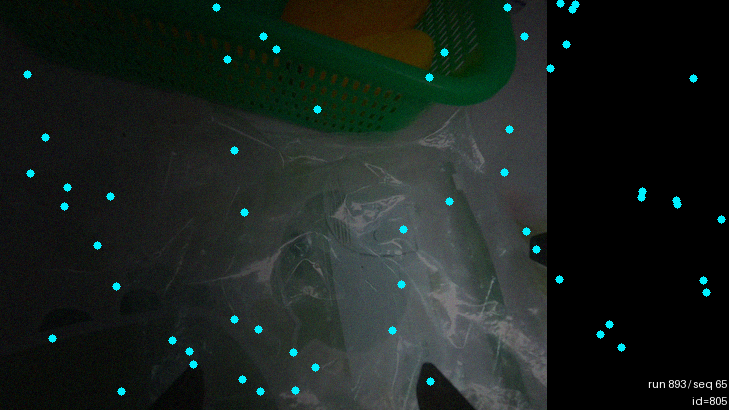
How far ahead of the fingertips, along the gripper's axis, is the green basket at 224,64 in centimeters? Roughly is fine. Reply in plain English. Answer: That'd be 14cm.
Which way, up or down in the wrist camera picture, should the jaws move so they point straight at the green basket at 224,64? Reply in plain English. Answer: Shift up, then it points at the green basket at 224,64.
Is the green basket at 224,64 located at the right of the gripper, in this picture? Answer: No.
